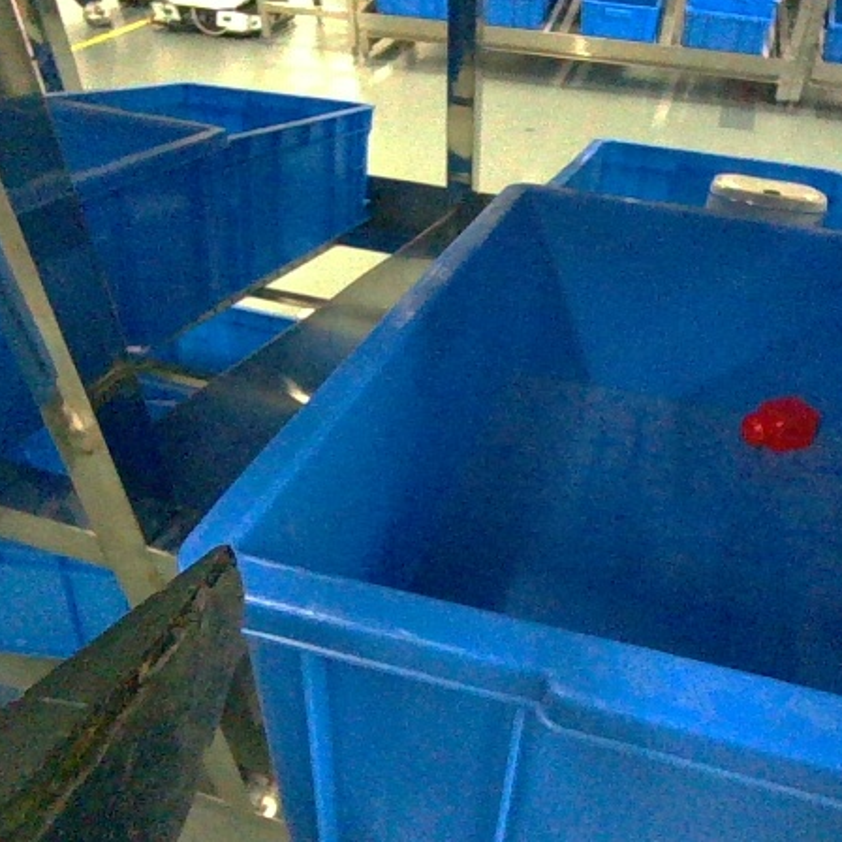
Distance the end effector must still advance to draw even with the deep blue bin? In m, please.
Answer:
Roughly 0.055 m.
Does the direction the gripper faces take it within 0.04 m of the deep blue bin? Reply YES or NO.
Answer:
NO.
